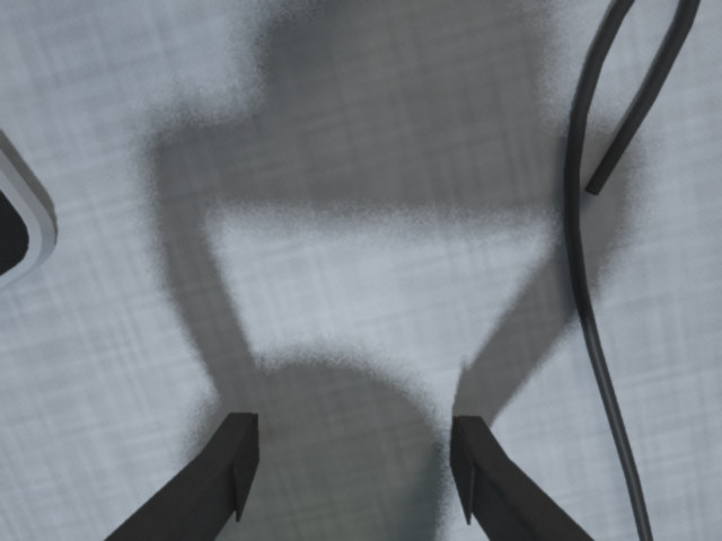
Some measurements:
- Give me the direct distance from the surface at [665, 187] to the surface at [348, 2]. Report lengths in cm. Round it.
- About 9 centimeters.
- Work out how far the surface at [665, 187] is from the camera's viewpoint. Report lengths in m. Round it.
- It's roughly 0.12 meters from the lens.
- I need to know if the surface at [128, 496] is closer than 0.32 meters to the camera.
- yep
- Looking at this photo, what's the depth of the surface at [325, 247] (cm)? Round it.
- Its depth is about 12 centimeters.
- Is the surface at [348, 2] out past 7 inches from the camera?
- nope
